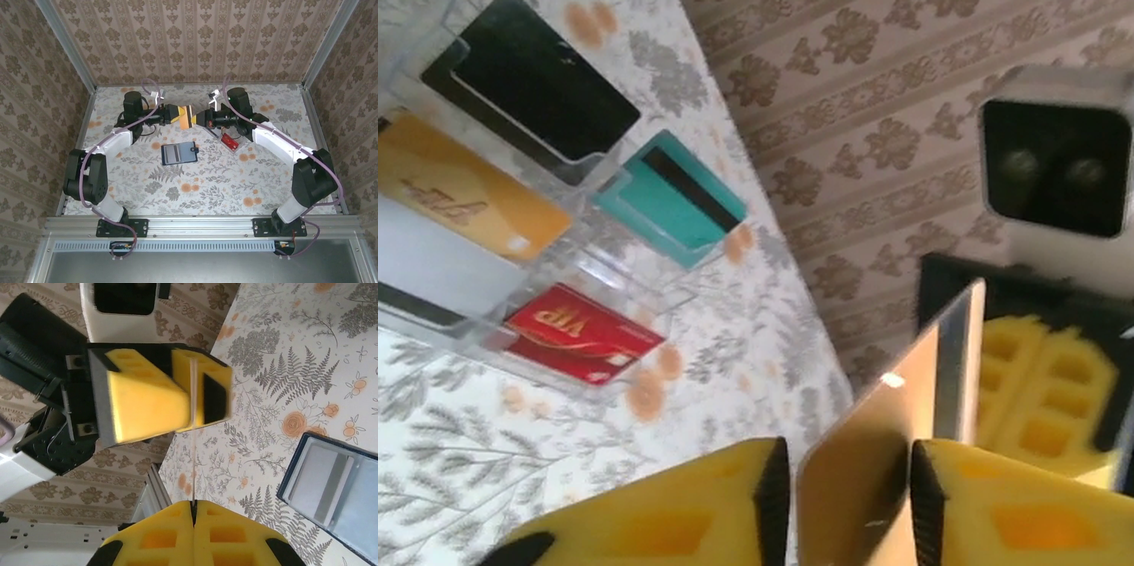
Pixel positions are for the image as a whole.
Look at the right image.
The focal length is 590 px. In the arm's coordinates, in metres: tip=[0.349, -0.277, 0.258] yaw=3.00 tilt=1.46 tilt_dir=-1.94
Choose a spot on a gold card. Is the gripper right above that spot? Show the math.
Gold card: at (447, 181)
Going straight down, the gripper lands at: (850, 463)
Offset right in the image ≈ -0.032 m
Offset up in the image ≈ 0.161 m
Image right, in the arm's axes = (cos(yaw), sin(yaw)) = (cos(3.00), sin(3.00)) = (-0.990, 0.141)
Image up, in the arm's axes = (-sin(yaw), cos(yaw)) = (-0.141, -0.990)
Move = offset right × image right + offset up × image up = -0.032 × (-0.990, 0.141) + 0.161 × (-0.141, -0.990) = (0.009, -0.164) m
New position = tip + move = (0.349, -0.277) + (0.009, -0.164) = (0.358, -0.441) m
Distance to move = √(0.009² + (-0.164)²) = 0.164 m
Lined up (within 0.02 m)? 0.164 ≥ 0.02, so no
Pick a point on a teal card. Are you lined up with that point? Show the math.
Teal card: at (669, 206)
Going straight down, the gripper lands at: (850, 463)
Offset right in the image ≈ 0.059 m (as if seen from straight overhead; perspective puts the point's pixel left of the landing spot)
Offset up in the image ≈ 0.234 m
Image right, in the arm's axes = (cos(yaw), sin(yaw)) = (cos(3.00), sin(3.00)) = (-0.990, 0.141)
Image up, in the arm's axes = (-sin(yaw), cos(yaw)) = (-0.141, -0.990)
Move = offset right × image right + offset up × image up = 0.059 × (-0.990, 0.141) + 0.234 × (-0.141, -0.990) = (-0.091, -0.223) m
New position = tip + move = (0.349, -0.277) + (-0.091, -0.223) = (0.258, -0.500) m
Distance to move = √((-0.091)² + (-0.223)²) = 0.241 m
Lined up (within 0.02 m)? 0.241 ≥ 0.02, so no
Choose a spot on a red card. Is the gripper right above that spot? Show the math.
Red card: at (586, 341)
Going straight down, the gripper lands at: (850, 463)
Offset right in the image ≈ 0.083 m (as if seen from straight overhead; perspective puts the point's pixel left of the landing spot)
Offset up in the image ≈ 0.173 m
Image right, in the arm's axes = (cos(yaw), sin(yaw)) = (cos(3.00), sin(3.00)) = (-0.990, 0.141)
Image up, in the arm's axes = (-sin(yaw), cos(yaw)) = (-0.141, -0.990)
Move = offset right × image right + offset up × image up = 0.083 × (-0.990, 0.141) + 0.173 × (-0.141, -0.990) = (-0.107, -0.160) m
New position = tip + move = (0.349, -0.277) + (-0.107, -0.160) = (0.242, -0.437) m
Distance to move = √((-0.107)² + (-0.160)²) = 0.192 m
Lined up (within 0.02 m)? 0.192 ≥ 0.02, so no
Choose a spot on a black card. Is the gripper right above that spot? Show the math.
Black card: at (532, 77)
Going straight down, the gripper lands at: (850, 463)
Offset right in the image ≈ -0.042 m
Offset up in the image ≈ 0.208 m
Image right, in the arm's axes = (cos(yaw), sin(yaw)) = (cos(3.00), sin(3.00)) = (-0.990, 0.141)
Image up, in the arm's axes = (-sin(yaw), cos(yaw)) = (-0.141, -0.990)
Move = offset right × image right + offset up × image up = -0.042 × (-0.990, 0.141) + 0.208 × (-0.141, -0.990) = (0.012, -0.212) m
New position = tip + move = (0.349, -0.277) + (0.012, -0.212) = (0.361, -0.489) m
Distance to move = √(0.012² + (-0.212)²) = 0.212 m
Lined up (within 0.02 m)? 0.212 ≥ 0.02, so no
